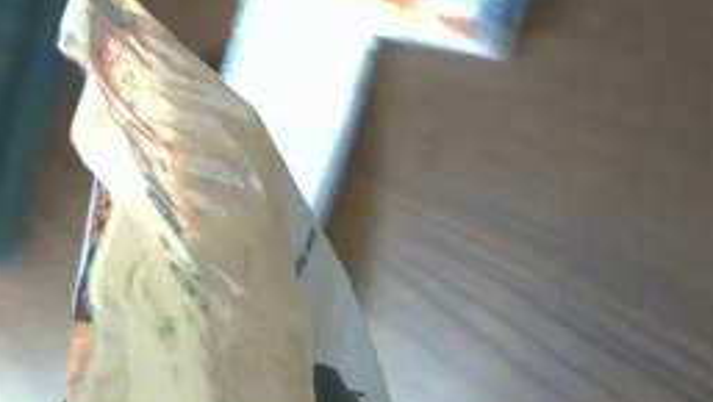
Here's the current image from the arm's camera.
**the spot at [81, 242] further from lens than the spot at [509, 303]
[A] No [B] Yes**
B

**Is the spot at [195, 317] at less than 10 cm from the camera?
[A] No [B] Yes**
B

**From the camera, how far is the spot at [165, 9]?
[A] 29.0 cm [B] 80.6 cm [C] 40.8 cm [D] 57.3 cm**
D

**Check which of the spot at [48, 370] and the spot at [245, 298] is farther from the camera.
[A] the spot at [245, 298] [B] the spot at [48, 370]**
B

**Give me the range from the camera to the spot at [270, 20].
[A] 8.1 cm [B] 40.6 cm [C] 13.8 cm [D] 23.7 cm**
B

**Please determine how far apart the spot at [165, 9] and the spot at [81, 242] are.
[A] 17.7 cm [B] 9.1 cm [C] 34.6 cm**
A

